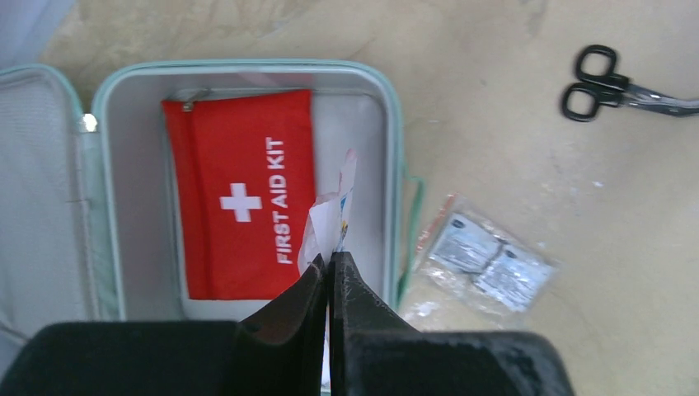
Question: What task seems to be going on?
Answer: The gripper seems to be packing items into an open case.

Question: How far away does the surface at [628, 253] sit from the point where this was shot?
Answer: It's 31.9 cm away.

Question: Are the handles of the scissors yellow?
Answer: No, they're black.

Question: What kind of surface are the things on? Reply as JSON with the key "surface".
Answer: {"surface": "beige, stone-like surface"}

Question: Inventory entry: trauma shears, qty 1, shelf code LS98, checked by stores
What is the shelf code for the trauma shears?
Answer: The shelf code for the trauma shears is LS98.

